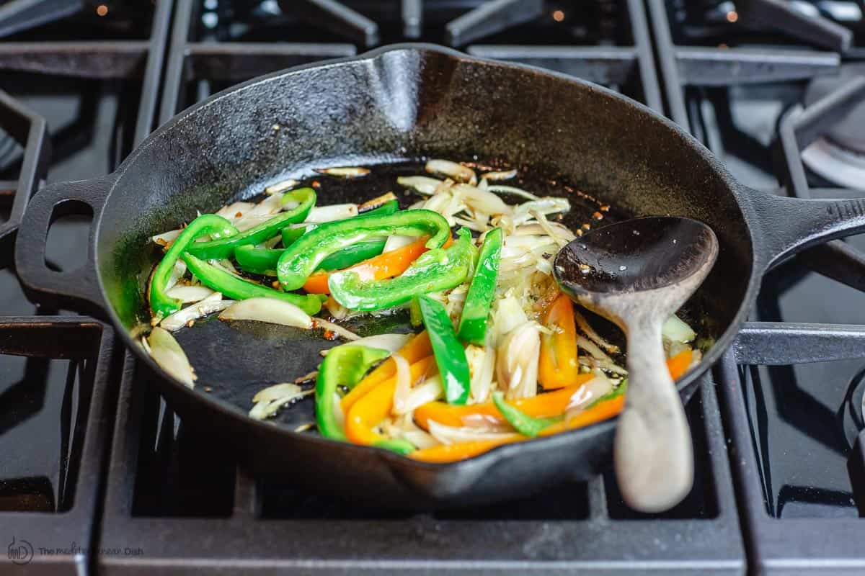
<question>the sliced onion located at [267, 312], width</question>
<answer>0.012 m.</answer>
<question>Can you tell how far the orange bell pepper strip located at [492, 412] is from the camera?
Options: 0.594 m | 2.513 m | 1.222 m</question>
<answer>0.594 m</answer>
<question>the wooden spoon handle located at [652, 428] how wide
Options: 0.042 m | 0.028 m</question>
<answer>0.028 m</answer>
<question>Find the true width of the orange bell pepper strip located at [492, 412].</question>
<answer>0.010 m.</answer>
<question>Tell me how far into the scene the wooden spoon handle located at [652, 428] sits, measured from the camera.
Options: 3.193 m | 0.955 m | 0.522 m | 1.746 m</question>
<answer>0.522 m</answer>
